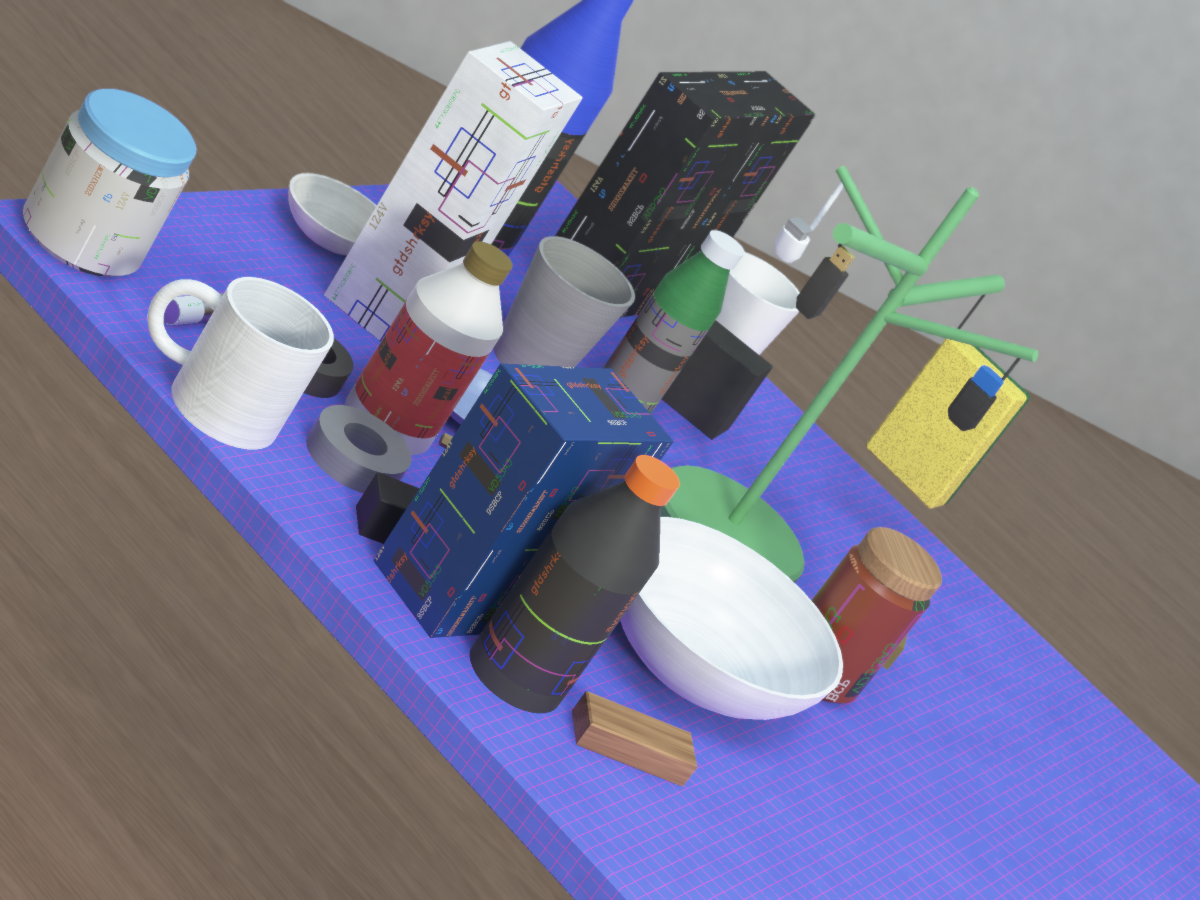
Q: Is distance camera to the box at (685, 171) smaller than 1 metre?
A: no
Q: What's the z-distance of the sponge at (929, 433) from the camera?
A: Roughly 1.88 metres.
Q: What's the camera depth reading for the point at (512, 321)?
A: It's about 1.83 metres away.
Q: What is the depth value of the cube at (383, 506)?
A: 1.54 metres from the camera.
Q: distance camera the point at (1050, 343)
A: The depth is 5.03 metres.
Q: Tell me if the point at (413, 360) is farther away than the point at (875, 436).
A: no
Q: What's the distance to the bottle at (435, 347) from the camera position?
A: The camera is 1.62 metres from the bottle at (435, 347).
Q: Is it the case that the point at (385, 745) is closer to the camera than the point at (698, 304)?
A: no
